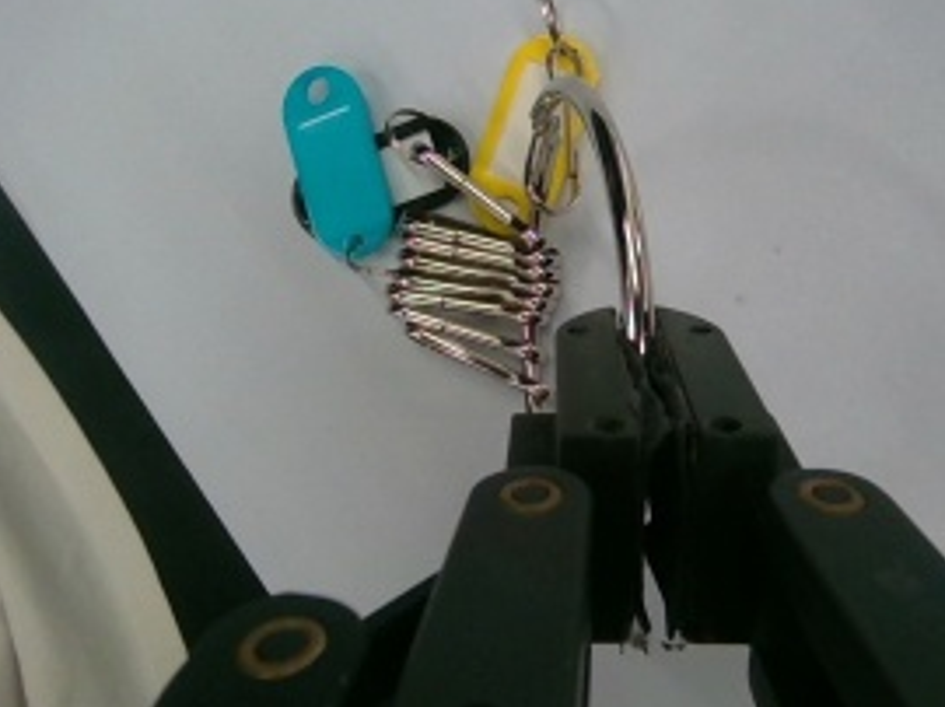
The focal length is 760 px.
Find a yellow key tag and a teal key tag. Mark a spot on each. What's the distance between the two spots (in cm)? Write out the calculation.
Yellow key tag: pixel (505, 138), depth ≈ 17.9 cm
Teal key tag: pixel (327, 110), depth ≈ 18.5 cm
Offset in the image plane ≈ 4.5 cm
Depth offset = 18.5 − 17.9 = 0.6 cm
Straight-line distance = √(offset in the image plane² + depth offset²) = √(4.5² + 0.6²) = 4.5 cm
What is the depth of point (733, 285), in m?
0.171
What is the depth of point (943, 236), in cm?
16.0
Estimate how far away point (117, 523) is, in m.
0.284
